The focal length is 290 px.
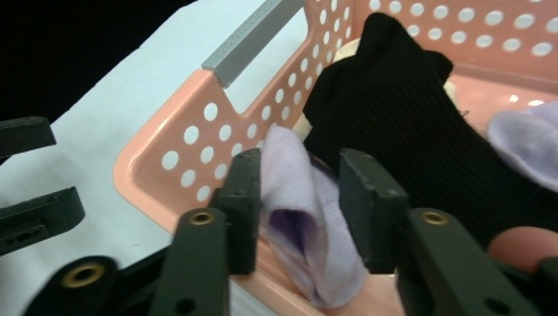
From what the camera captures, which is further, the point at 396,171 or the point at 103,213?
the point at 103,213

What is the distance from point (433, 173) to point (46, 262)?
0.246 m

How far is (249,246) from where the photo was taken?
71 mm

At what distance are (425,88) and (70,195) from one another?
192mm

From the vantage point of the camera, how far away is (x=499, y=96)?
180 millimetres

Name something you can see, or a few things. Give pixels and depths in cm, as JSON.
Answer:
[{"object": "black sock", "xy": [400, 112], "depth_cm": 14.7}]

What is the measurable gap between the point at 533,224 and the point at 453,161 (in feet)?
0.125

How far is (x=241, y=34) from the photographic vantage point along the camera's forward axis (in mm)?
141

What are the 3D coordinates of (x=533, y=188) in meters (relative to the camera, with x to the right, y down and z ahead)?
(0.106, 0.013, 0.118)

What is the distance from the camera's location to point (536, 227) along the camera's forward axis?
4.42 inches

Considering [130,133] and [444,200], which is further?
[130,133]

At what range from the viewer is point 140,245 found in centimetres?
18.2

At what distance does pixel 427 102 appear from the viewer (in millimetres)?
146

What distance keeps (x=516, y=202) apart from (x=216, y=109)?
0.137m

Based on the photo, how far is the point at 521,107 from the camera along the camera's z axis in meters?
0.173

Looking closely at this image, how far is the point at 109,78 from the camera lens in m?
0.305

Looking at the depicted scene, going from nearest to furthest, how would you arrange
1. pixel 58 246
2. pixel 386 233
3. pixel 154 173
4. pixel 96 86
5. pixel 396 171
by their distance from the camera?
1. pixel 386 233
2. pixel 154 173
3. pixel 396 171
4. pixel 58 246
5. pixel 96 86

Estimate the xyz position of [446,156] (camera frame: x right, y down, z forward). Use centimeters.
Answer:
(8.2, -0.1, 13.8)
